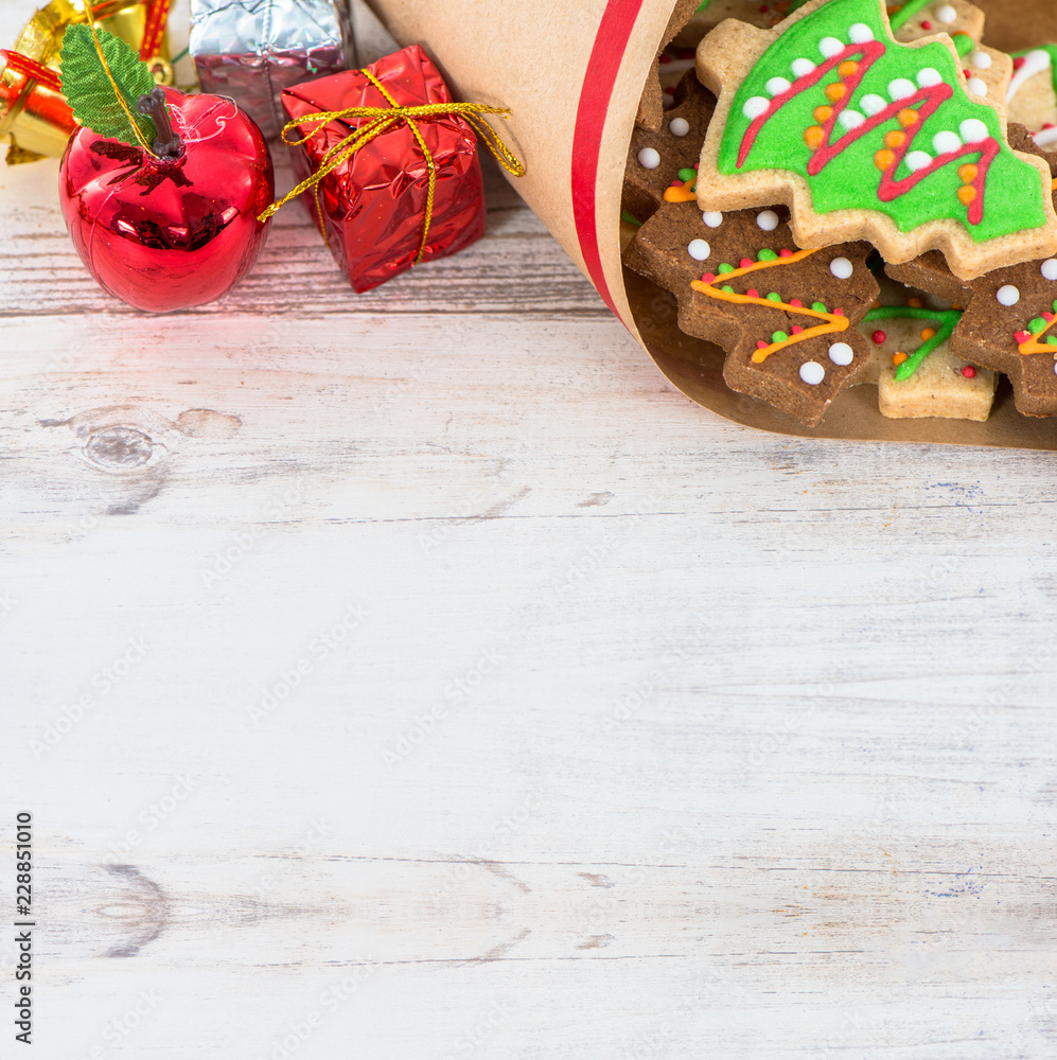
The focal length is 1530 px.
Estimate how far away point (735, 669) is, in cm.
30.0
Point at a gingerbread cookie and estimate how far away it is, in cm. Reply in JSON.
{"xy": [761, 300], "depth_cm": 29.1}
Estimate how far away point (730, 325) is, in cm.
29.2
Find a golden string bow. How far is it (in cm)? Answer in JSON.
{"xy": [380, 127], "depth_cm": 28.7}
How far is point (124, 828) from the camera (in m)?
0.291
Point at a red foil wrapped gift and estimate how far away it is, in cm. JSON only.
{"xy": [388, 168], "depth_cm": 29.0}
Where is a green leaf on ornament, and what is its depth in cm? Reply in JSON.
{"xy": [100, 88], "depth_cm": 26.5}
